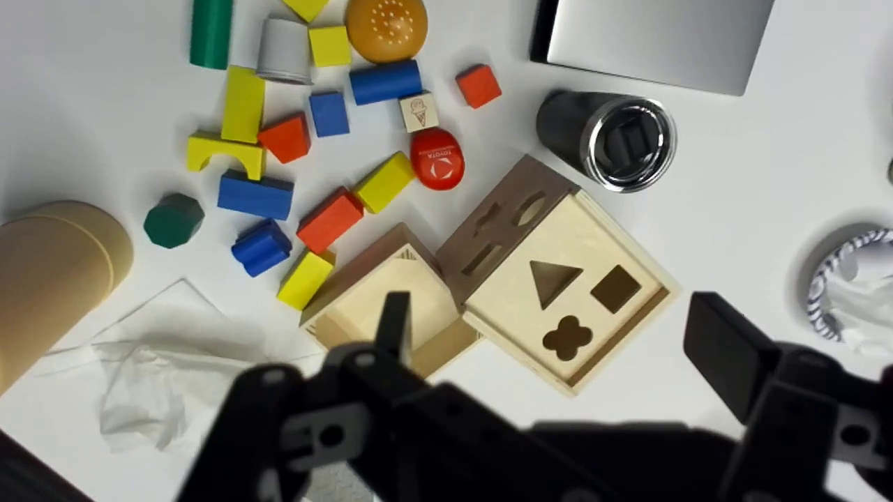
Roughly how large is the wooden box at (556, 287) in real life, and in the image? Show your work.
True size ≈ 18.8 cm
Endpoints: (475, 210), (620, 347)
Apparent size = √((620 − 475)² + (347 − 210)²) = 199 px
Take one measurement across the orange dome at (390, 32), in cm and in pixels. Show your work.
True size ≈ 6.7 cm
Endpoints: (348, 32), (426, 32)
Apparent size = 426 − 348 = 78 px
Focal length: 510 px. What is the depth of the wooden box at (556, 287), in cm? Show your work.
Depth = focal length × true size / apparent size = 510 × 18.8 / 199 = 48.2 cm
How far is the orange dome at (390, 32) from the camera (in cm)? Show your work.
Depth = focal length × true size / apparent size = 510 × 6.7 / 78 = 43.8 cm
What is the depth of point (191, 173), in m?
0.47
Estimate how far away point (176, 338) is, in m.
0.52
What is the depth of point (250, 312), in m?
0.53
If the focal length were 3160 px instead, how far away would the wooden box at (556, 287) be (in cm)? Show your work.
Depth = focal length × true size / apparent size = 3160 × 18.8 / 199 = 298.5 cm
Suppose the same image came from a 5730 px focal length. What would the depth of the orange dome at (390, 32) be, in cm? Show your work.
Depth = focal length × true size / apparent size = 5730 × 6.7 / 78 = 492.2 cm
